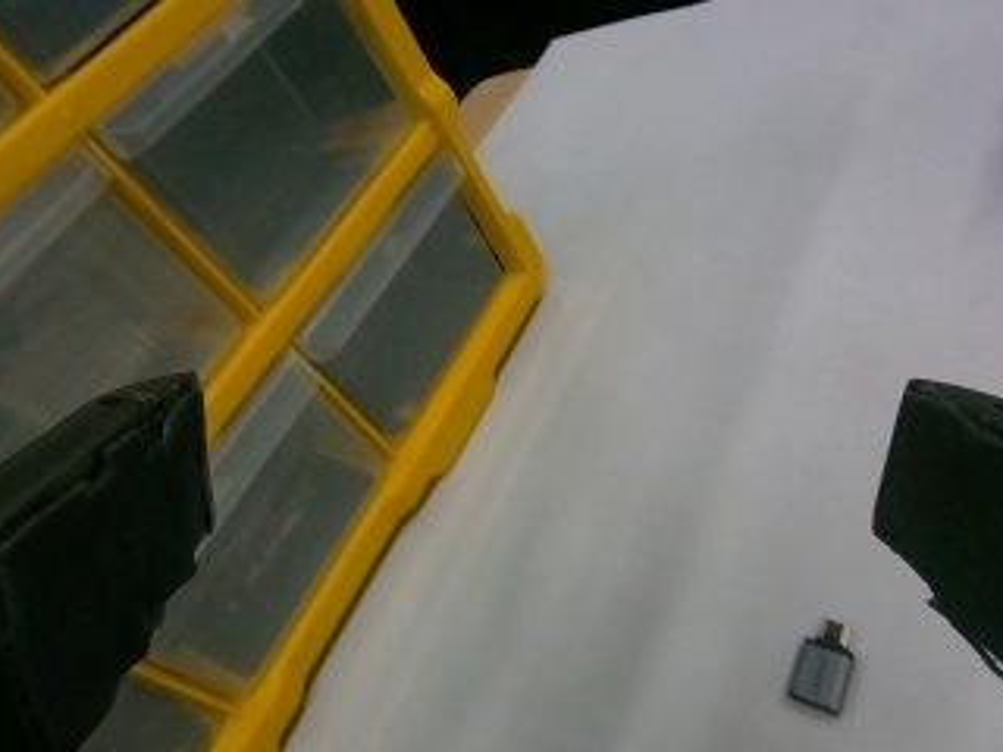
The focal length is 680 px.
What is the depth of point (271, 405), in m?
0.250
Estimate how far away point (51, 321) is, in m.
0.203
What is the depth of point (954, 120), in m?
0.322
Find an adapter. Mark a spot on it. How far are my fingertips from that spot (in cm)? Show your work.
Where the fingertips would meet: at (537, 421), depth ≈ 11.4 cm
Adapter: at (819, 668), depth ≈ 20.3 cm
Ahead = object depth − fingertip depth = 20.3 − 11.4 = 8.9 cm
Right of the fingertips ≈ 9.3 cm
Down from the fingertips ≈ 8.0 cm
Distance = √(ahead² + right² + down²) = √(8.9² + 9.3² + 8.0²) = 15.2 cm
